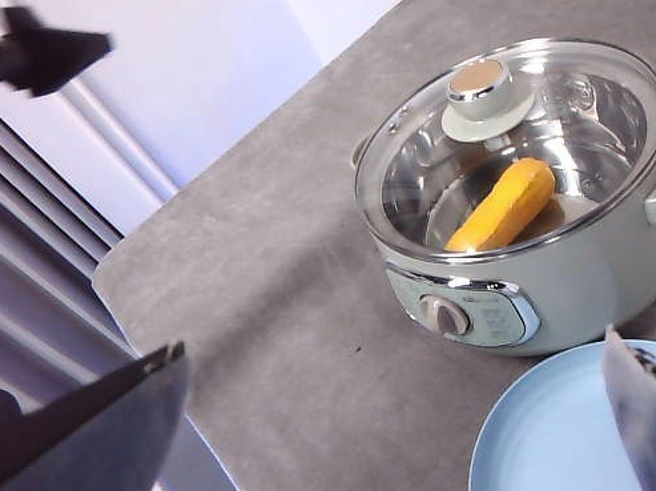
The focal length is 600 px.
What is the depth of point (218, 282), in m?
0.708
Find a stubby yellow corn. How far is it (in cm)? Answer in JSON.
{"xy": [500, 204], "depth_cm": 48.2}
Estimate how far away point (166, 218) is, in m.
0.857
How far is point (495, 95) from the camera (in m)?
0.409
